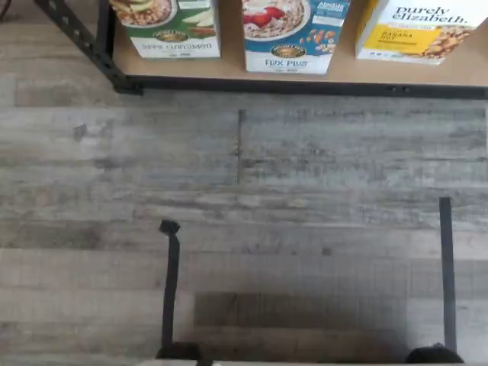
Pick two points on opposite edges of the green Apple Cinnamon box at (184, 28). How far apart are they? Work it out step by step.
Real span: about 12.5 cm
Edge pixels: (126, 28), (218, 28)
Span in the image = 218 - 126 = 92 px
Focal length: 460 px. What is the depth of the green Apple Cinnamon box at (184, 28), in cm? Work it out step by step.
Distance from the camera = focal length * real span / span in the image = 460 * 12.5 / 92 = 62.5 cm
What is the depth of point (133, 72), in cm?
73.6
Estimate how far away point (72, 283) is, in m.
0.788
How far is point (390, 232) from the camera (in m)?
0.776
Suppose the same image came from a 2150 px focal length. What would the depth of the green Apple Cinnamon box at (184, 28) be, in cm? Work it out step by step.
Distance from the camera = focal length * real span / span in the image = 2150 * 12.5 / 92 = 292.1 cm
